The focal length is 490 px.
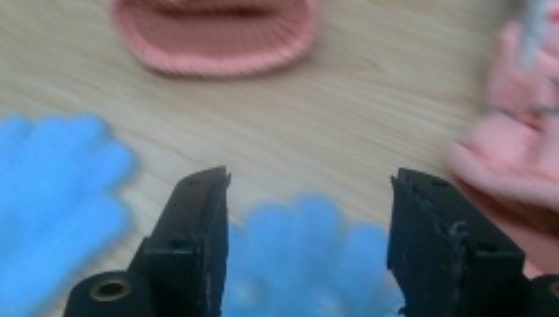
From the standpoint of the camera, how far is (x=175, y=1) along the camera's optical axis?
224 mm

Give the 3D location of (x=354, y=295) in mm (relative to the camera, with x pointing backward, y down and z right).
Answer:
(-170, 48, 26)

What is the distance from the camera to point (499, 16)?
0.913 feet

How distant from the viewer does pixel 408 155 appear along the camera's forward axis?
21.9 centimetres

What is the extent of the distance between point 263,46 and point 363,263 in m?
0.12

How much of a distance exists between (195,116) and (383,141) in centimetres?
8.8

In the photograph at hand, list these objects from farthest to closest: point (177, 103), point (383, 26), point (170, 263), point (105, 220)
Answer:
point (383, 26)
point (177, 103)
point (105, 220)
point (170, 263)

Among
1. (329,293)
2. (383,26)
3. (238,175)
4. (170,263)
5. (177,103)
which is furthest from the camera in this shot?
(383,26)

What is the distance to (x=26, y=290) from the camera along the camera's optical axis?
0.17m

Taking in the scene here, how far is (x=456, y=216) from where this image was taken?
0.270ft

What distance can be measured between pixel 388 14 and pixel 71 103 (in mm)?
176

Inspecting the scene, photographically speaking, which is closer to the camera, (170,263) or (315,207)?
(170,263)

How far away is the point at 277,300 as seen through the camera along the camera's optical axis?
0.550ft

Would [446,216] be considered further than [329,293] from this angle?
No

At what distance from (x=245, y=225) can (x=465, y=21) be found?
6.85 inches

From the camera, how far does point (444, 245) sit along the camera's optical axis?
3.07 inches

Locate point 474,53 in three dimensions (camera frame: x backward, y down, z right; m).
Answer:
(-0.260, -0.054, 0.100)

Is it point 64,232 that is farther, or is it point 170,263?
point 64,232

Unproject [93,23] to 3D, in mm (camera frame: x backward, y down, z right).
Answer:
(-281, -77, -106)

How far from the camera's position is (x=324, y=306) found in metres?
0.17

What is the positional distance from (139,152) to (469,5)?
20.0 centimetres

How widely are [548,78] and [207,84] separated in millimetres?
149

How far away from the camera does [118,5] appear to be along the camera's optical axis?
226mm
